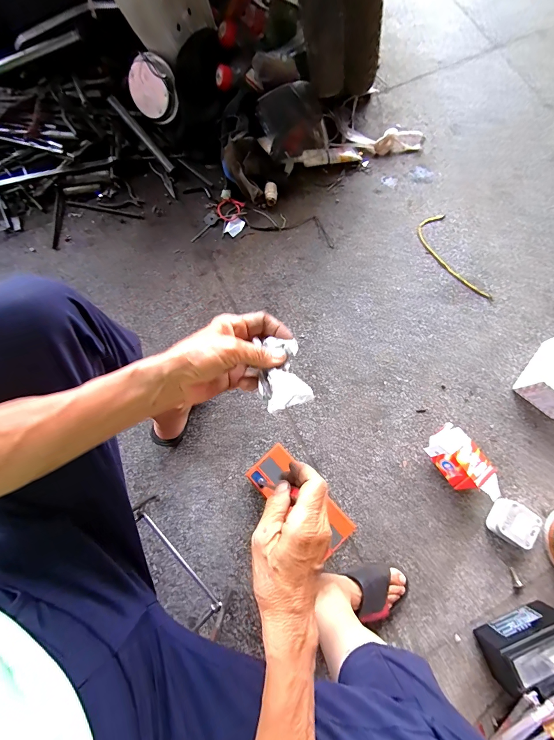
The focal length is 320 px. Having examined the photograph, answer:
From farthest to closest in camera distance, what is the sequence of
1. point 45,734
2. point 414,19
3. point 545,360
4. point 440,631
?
point 414,19 → point 545,360 → point 440,631 → point 45,734

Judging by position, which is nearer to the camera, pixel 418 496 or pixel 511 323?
pixel 418 496

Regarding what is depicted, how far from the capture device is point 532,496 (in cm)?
68.9

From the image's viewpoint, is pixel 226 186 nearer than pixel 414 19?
Yes

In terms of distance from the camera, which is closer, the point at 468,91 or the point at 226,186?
the point at 226,186

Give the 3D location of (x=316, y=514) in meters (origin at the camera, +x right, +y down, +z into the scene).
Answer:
(0.035, 0.127, 0.286)

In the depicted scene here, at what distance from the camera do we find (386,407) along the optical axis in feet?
2.384

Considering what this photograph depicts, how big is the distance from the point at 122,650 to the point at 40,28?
111.2cm

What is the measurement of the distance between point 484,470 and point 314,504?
20.49 inches

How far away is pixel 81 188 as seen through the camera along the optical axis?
0.806 m

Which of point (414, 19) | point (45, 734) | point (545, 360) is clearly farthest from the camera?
point (414, 19)

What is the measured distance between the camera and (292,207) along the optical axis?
0.833 meters

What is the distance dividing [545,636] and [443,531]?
20.3 cm

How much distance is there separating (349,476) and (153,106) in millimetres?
1017

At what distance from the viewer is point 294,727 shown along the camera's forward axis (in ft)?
0.797

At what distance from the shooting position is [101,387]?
28.2 cm

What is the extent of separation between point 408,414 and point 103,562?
2.031 ft

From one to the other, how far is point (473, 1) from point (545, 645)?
1737 millimetres

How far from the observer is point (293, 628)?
0.265 meters

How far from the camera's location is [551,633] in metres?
0.554

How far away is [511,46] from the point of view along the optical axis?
0.992m

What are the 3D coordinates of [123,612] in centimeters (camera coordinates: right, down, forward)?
(-16.5, 26.1, 34.8)

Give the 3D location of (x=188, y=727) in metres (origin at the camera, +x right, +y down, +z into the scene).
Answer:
(-0.086, 0.344, 0.312)
